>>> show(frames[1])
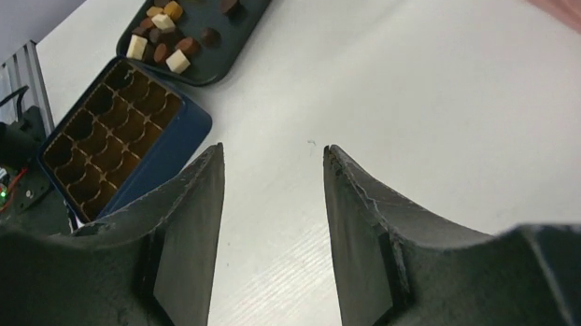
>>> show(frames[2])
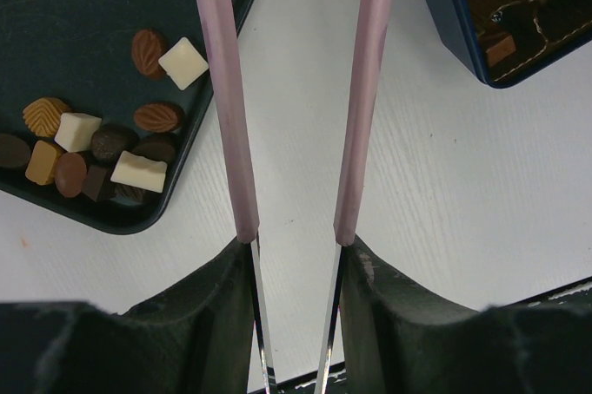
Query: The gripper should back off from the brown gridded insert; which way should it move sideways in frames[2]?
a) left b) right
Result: a
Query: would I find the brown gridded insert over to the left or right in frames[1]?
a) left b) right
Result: a
